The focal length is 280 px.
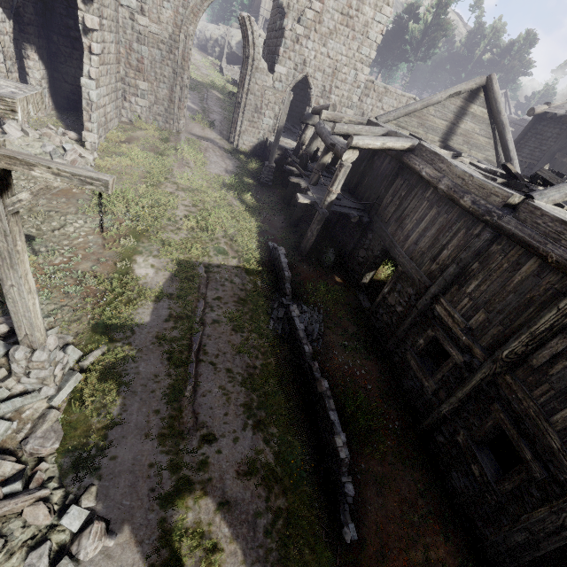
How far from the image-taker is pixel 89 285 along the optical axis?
7.92m

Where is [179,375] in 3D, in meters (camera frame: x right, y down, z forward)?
(-2.50, 2.21, 6.82)

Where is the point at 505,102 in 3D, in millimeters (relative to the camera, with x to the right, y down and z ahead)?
(37844, -30895, 48344)

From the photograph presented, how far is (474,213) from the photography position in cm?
748

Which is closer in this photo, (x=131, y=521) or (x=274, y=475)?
(x=131, y=521)

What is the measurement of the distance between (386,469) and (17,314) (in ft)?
27.0

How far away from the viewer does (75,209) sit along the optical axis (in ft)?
33.3

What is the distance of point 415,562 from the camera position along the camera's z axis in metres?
5.62

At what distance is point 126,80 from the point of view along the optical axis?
15.9 metres

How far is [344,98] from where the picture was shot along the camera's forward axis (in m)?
19.3

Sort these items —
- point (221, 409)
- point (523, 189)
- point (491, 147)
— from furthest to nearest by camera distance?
point (491, 147) → point (523, 189) → point (221, 409)

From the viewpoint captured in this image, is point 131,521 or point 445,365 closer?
point 131,521

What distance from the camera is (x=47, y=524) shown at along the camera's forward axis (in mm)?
4309

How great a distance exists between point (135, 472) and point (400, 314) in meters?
8.08

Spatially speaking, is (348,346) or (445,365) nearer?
(445,365)

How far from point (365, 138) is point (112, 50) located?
13.7 meters

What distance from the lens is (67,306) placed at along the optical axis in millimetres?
7344

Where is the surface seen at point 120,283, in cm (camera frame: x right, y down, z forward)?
(-478, 1, 833)

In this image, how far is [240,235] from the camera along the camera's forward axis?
12.1m

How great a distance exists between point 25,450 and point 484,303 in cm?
979

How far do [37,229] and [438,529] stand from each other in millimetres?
13425

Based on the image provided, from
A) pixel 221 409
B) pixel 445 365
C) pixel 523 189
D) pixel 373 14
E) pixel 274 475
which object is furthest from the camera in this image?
pixel 373 14

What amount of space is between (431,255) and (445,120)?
9949mm
